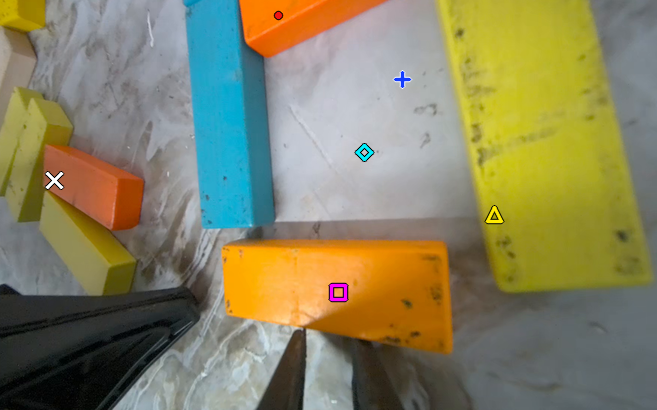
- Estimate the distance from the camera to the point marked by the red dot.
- ~3.5 inches.
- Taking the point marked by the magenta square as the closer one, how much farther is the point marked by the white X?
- ~3.3 inches.
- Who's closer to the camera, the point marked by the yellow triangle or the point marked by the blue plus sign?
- The point marked by the yellow triangle.
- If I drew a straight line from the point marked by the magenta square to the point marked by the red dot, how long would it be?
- ~3.6 inches.
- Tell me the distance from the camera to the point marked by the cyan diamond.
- ~3.6 inches.
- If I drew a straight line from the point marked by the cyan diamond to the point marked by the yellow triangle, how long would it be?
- ~1.8 inches.
